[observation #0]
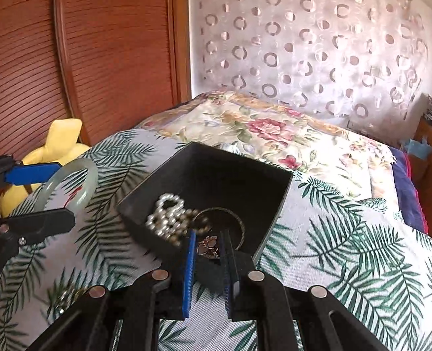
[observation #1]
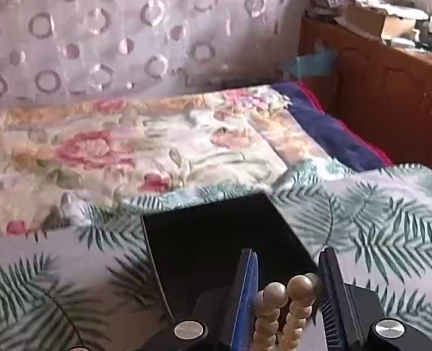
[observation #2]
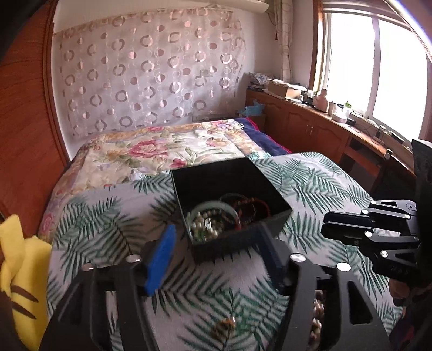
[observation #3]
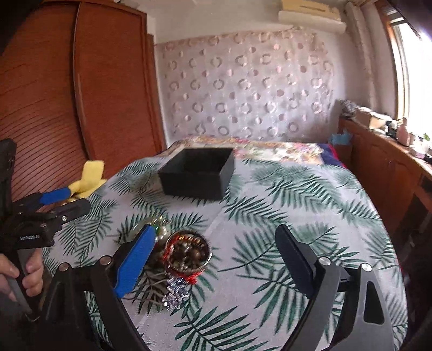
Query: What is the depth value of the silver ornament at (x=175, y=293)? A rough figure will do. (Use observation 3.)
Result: About 0.15 metres
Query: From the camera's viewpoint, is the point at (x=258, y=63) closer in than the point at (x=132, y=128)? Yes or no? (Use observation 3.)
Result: No
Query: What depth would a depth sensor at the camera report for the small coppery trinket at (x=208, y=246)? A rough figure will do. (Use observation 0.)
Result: About 0.18 metres
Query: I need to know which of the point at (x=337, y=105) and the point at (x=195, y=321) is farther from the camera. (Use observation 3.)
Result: The point at (x=337, y=105)
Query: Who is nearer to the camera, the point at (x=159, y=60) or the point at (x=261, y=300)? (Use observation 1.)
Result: The point at (x=261, y=300)
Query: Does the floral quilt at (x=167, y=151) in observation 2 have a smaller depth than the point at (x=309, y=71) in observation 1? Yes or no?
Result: Yes
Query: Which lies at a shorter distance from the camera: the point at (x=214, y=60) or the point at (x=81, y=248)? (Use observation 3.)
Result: The point at (x=81, y=248)
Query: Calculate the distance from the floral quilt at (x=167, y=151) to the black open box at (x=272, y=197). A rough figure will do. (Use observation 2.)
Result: About 0.87 metres
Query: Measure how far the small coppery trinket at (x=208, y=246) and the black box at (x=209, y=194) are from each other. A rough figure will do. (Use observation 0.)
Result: About 0.09 metres
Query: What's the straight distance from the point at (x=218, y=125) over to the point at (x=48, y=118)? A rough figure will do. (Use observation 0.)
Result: About 0.82 metres
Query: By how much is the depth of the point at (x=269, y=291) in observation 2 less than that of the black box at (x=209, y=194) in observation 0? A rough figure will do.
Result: 0.09 metres
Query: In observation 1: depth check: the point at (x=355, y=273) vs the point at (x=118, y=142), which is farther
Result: The point at (x=118, y=142)
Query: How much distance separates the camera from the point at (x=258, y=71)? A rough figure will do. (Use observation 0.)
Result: About 1.79 metres
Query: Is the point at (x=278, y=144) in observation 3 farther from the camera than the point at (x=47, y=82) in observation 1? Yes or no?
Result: No
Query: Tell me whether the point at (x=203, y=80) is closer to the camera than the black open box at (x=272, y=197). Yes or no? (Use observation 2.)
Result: No
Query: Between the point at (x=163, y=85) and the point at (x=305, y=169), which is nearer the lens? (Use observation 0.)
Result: The point at (x=305, y=169)
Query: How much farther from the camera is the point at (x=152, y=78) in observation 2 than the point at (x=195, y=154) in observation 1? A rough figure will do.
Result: 0.36 metres
